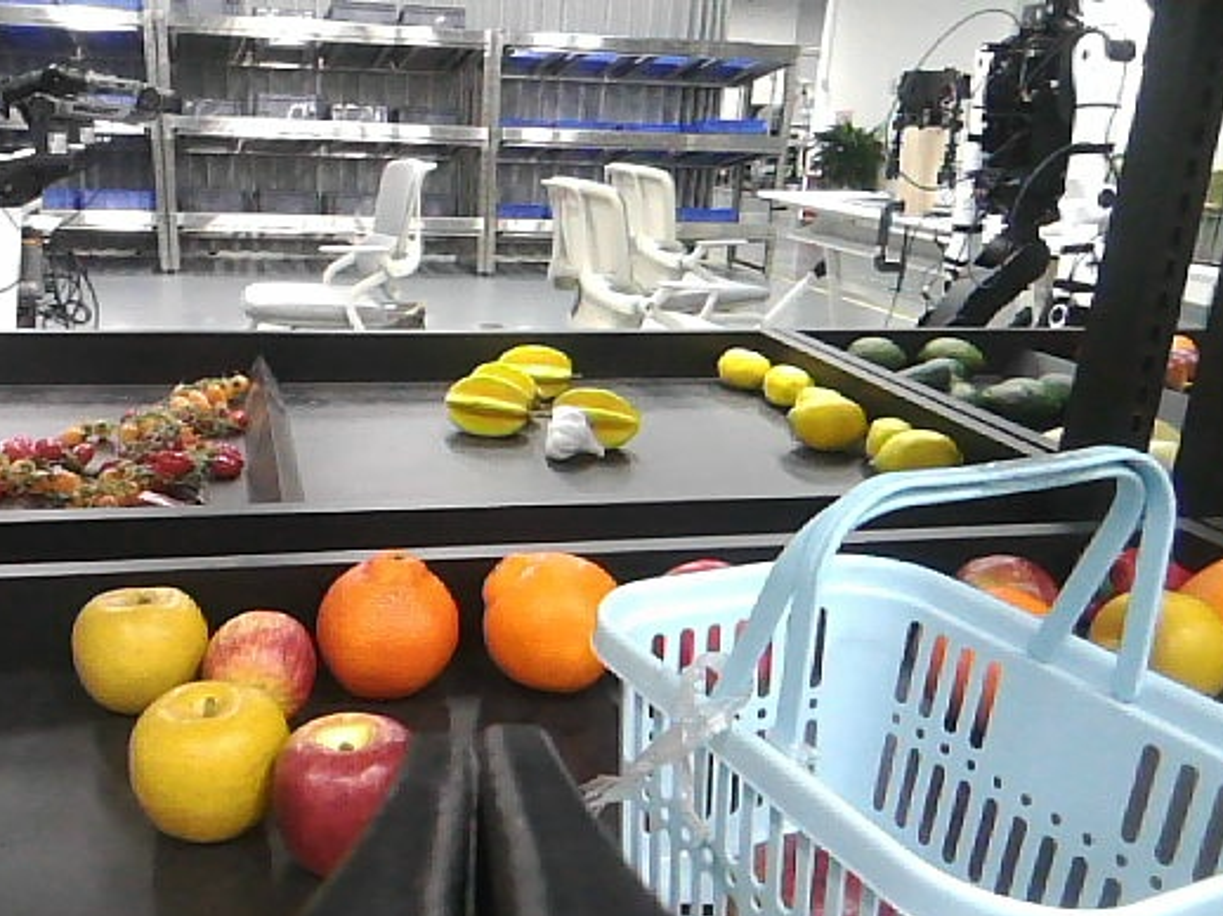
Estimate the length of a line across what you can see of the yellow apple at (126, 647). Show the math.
Actual size ≈ 8.1 cm
Endpoints: (80, 676), (196, 604)
Size in the image = √((196 - 80)² + (676 - 604)²) = 137 px
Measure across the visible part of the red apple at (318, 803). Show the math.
Actual size ≈ 7.8 cm
Endpoints: (293, 854), (364, 713)
Size in the image = √((364 - 293)² + (854 - 713)²) = 158 px
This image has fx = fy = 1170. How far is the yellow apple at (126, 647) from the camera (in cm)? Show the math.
Depth = focal length · actual size / size in the image = 1170 · 8.1 / 137 = 69.2 cm
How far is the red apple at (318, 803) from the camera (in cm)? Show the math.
Depth = focal length · actual size / size in the image = 1170 · 7.8 / 158 = 57.8 cm
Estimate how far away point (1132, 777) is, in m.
0.497
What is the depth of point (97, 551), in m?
0.873
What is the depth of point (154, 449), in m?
1.187
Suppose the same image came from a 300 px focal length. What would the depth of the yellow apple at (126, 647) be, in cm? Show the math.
Depth = focal length · actual size / size in the image = 300 · 8.1 / 137 = 17.7 cm
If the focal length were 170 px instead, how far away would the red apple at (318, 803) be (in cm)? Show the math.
Depth = focal length · actual size / size in the image = 170 · 7.8 / 158 = 8.4 cm
